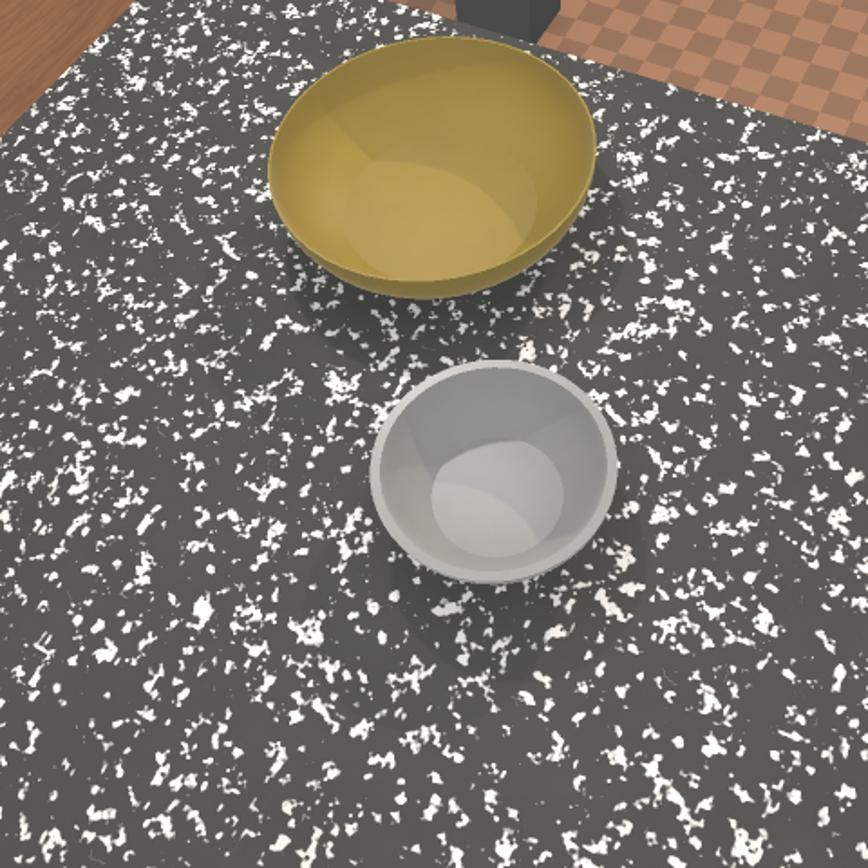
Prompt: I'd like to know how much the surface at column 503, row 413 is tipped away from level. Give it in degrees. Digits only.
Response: 51

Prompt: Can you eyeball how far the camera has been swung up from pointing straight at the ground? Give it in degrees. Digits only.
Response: 29

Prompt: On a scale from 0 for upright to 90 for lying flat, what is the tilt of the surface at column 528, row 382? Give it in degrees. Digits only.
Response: 17

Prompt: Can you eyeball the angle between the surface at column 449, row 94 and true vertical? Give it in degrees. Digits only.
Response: 45

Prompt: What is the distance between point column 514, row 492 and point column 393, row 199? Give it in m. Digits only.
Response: 0.20

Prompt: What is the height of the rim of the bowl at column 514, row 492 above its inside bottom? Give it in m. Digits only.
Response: 0.03

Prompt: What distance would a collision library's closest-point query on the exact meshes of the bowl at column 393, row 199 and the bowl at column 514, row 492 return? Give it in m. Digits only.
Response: 0.04

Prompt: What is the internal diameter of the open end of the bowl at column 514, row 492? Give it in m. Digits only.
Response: 0.10

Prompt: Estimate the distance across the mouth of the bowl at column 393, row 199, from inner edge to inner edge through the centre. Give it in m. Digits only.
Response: 0.17

